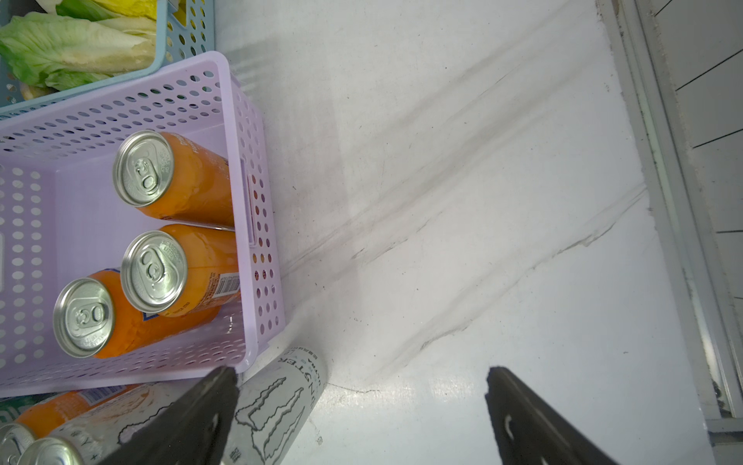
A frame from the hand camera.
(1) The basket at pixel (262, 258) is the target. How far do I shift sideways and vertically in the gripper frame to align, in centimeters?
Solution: It's 9.5 cm to the left and 4.1 cm down in the gripper's frame.
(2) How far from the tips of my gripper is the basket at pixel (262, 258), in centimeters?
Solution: Looks like 17.7 cm.
